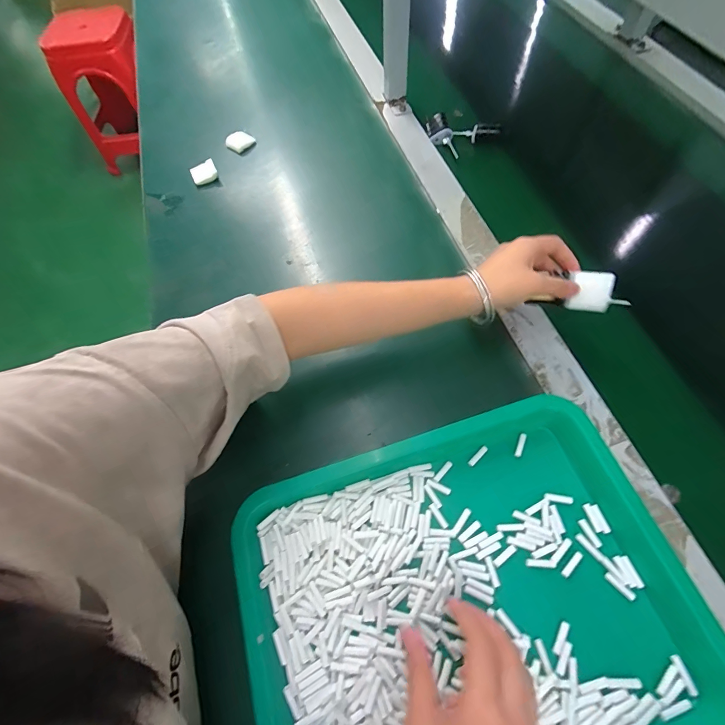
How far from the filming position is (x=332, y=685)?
10.71 inches

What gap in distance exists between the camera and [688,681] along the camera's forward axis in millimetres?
262

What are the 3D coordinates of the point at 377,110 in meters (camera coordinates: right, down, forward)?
(0.024, -0.414, 0.595)

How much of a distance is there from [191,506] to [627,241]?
1.063 meters

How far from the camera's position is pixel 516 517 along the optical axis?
319 millimetres

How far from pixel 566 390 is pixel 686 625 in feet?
0.659

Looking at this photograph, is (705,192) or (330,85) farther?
(705,192)

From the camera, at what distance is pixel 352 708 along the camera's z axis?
0.870ft

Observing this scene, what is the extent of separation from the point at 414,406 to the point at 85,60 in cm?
178.8

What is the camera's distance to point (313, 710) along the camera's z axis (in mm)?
266

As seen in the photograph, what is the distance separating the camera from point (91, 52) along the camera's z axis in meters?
1.342

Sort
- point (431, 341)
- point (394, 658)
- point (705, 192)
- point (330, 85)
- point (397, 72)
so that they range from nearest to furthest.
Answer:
point (394, 658), point (431, 341), point (397, 72), point (330, 85), point (705, 192)

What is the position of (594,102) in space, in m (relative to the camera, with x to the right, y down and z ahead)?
(0.509, -0.572, 0.796)

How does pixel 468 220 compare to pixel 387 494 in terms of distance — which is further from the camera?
pixel 468 220

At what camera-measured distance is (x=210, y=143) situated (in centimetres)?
58.0

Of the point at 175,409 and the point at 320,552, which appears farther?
the point at 320,552

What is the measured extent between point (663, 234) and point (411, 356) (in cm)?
79.7

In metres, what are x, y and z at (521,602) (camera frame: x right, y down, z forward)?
(0.129, 0.195, 0.293)

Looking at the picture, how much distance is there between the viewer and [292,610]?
29.3 centimetres

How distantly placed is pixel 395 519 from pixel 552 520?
13.6cm

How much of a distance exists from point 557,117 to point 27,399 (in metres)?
1.132

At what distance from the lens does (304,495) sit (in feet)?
1.056

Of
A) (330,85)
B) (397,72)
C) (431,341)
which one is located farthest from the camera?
(330,85)
